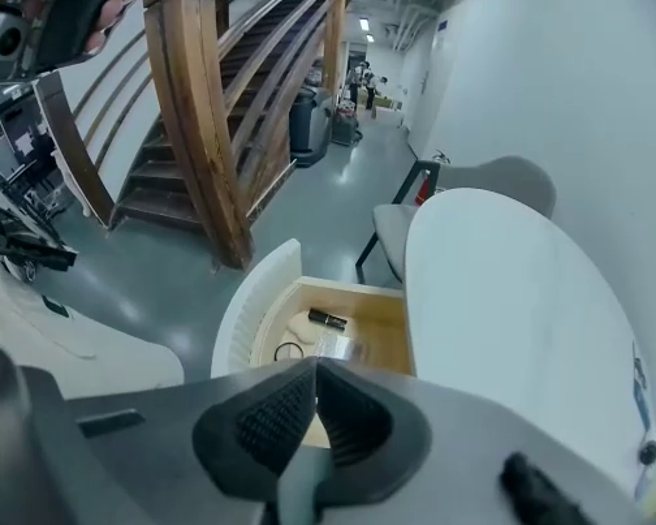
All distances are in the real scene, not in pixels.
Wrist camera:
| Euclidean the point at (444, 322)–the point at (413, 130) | 3372 mm |
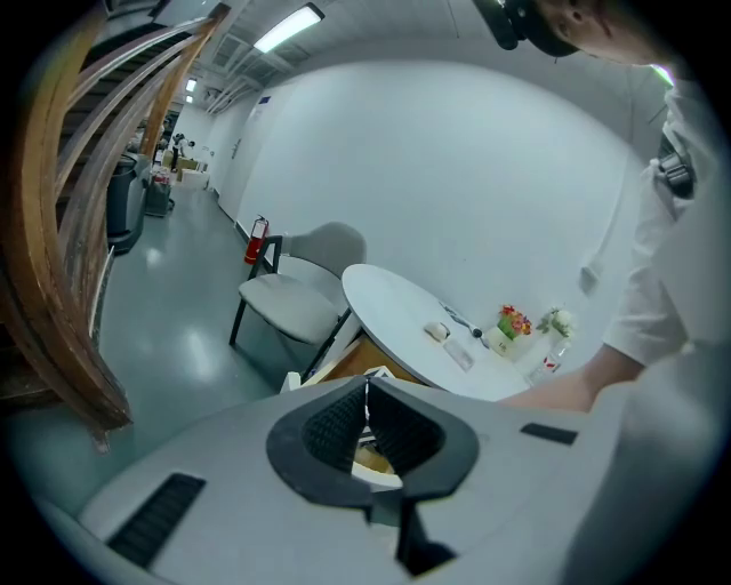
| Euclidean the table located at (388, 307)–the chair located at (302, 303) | 496 mm |
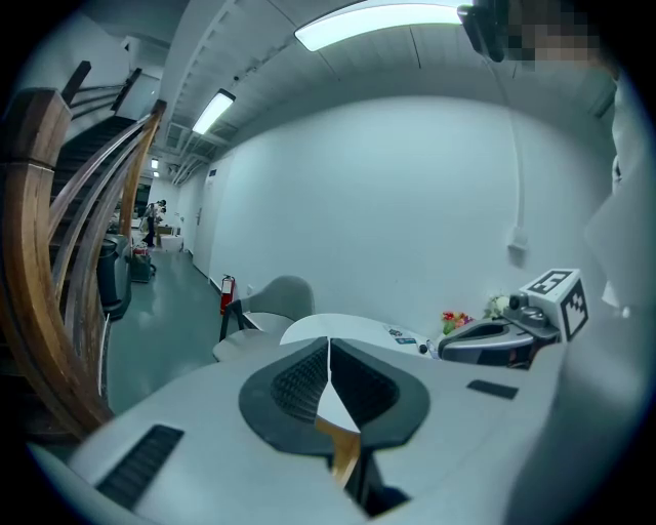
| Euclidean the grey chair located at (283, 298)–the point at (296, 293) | 101 mm |
